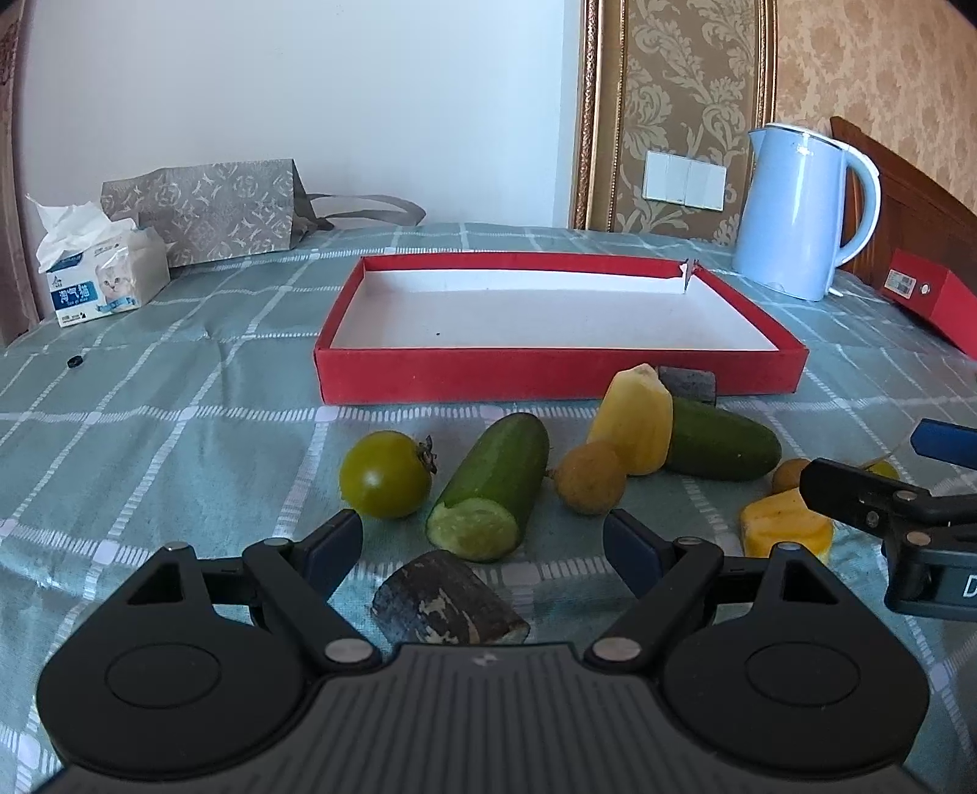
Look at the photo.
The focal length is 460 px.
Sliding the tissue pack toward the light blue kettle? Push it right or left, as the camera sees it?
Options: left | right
right
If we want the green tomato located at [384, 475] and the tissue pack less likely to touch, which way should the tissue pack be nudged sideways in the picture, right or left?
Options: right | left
left
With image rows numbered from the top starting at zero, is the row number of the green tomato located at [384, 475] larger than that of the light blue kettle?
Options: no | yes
yes
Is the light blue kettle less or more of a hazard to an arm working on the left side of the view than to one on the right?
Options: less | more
less
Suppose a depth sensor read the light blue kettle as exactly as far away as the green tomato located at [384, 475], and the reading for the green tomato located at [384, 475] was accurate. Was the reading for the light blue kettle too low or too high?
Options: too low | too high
too low
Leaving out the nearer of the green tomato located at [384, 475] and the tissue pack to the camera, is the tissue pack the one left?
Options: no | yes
yes
